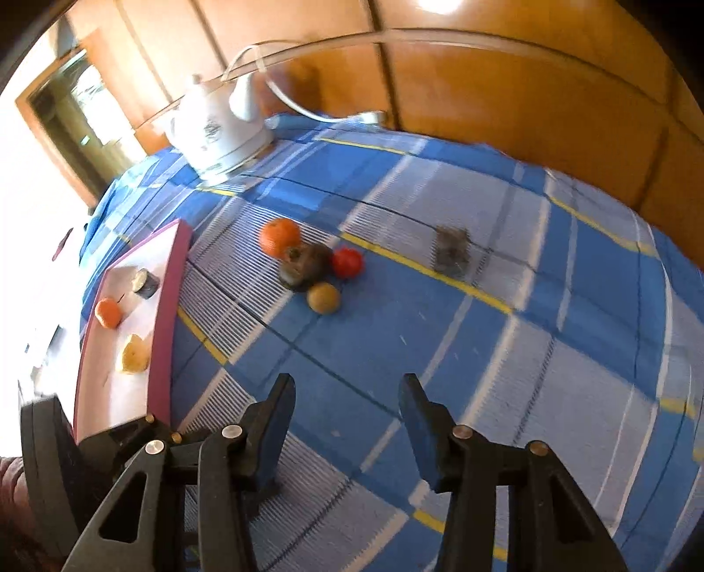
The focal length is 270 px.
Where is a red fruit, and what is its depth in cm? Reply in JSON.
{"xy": [348, 263], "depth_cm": 21.1}
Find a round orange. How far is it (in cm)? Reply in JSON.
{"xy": [280, 235], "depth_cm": 22.8}
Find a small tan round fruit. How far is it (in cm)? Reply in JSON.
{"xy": [324, 296], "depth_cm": 20.2}
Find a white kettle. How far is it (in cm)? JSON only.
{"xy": [218, 130], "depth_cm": 30.7}
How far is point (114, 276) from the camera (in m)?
0.32
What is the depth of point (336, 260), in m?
0.21
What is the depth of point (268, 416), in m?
0.09
